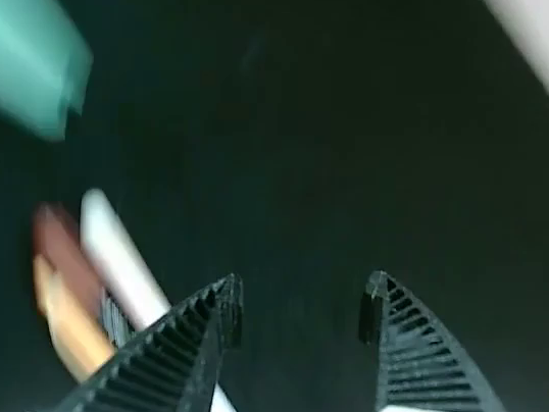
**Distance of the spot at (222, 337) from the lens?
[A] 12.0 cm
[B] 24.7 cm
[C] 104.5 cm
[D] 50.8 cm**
[A] 12.0 cm

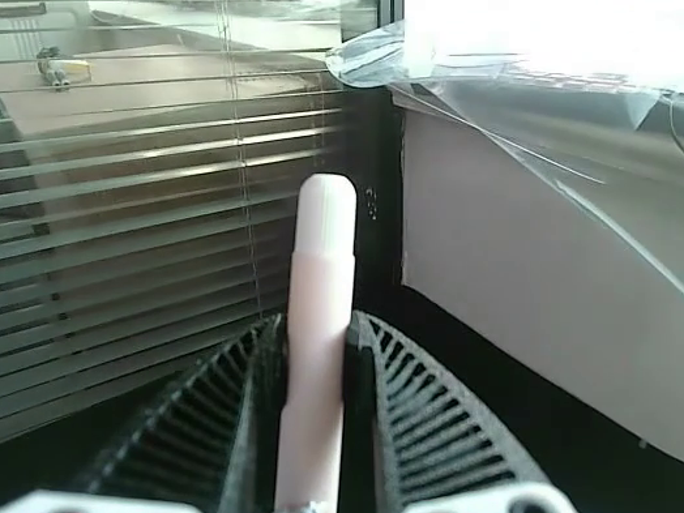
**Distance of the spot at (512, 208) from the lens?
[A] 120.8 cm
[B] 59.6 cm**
[B] 59.6 cm

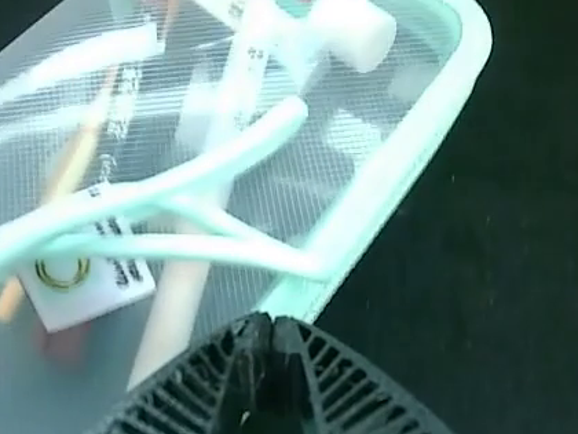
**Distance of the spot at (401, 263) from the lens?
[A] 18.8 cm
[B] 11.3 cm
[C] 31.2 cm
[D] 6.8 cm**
[A] 18.8 cm

